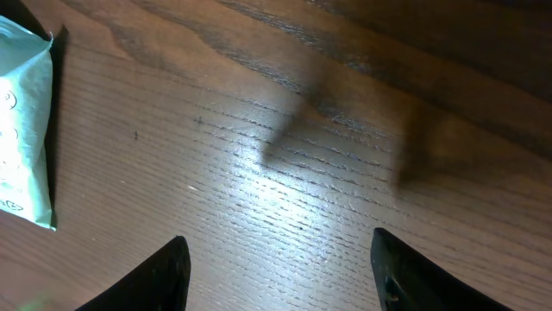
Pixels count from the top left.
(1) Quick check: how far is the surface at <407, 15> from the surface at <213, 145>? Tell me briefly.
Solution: Estimated: 3.5 inches.
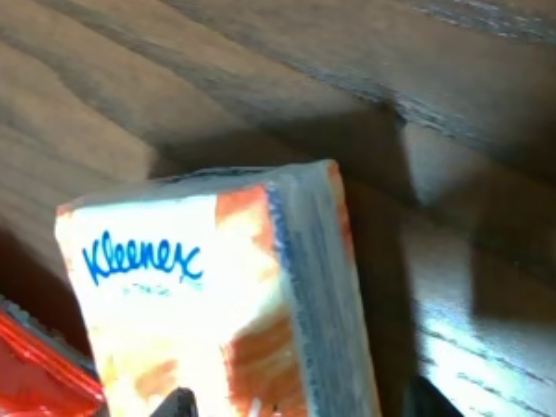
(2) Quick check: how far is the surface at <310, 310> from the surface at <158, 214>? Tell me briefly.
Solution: Estimated: 1.2 inches.
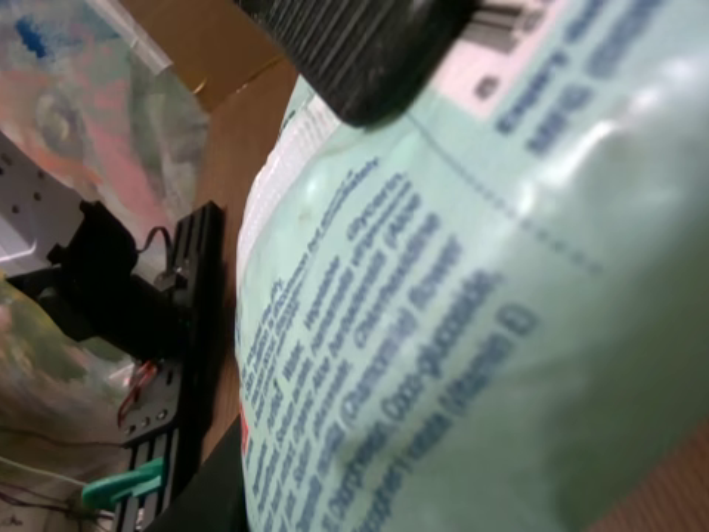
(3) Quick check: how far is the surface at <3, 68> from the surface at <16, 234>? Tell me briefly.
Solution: Estimated: 27.7 inches.
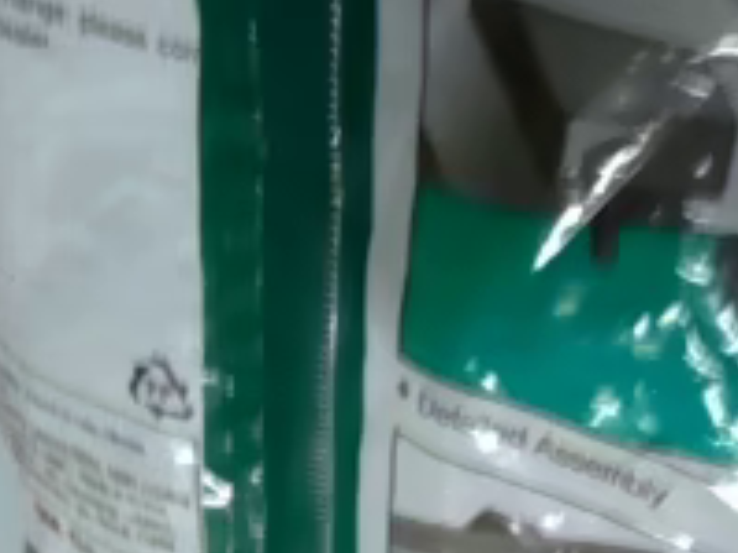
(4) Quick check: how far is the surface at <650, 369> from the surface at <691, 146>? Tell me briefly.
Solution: Estimated: 0.8 inches.
